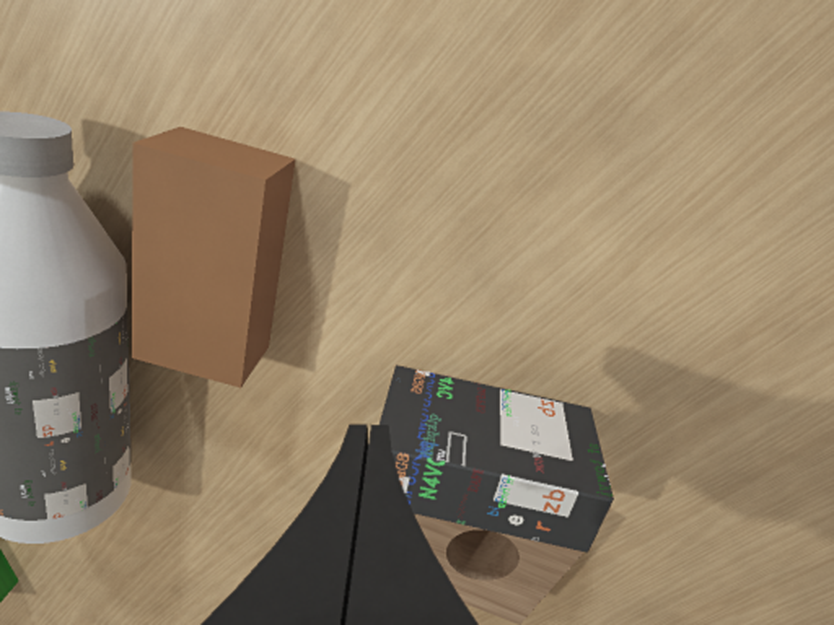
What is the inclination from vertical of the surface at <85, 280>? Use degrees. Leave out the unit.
17
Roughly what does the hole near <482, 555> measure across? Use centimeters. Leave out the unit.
3
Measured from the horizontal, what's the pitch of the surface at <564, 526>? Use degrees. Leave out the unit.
0
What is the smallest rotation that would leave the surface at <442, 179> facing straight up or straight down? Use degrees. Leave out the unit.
0
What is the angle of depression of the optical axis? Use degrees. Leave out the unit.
62
